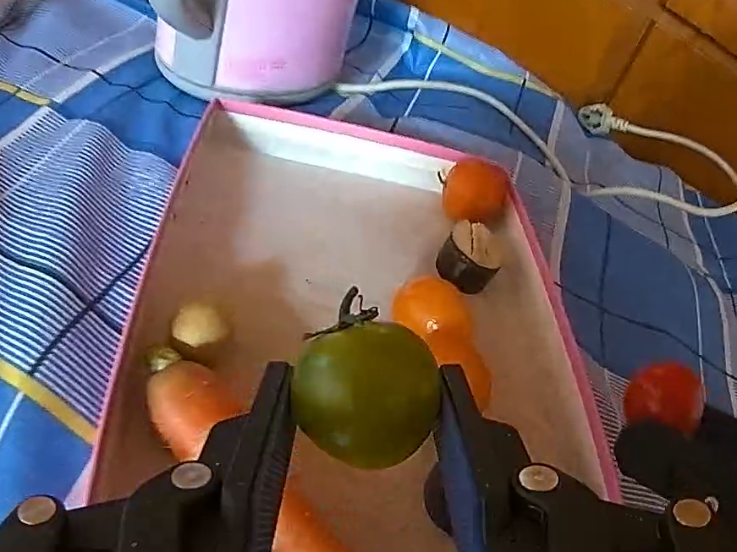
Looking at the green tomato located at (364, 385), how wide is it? 32 mm
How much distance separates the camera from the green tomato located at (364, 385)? 99 mm
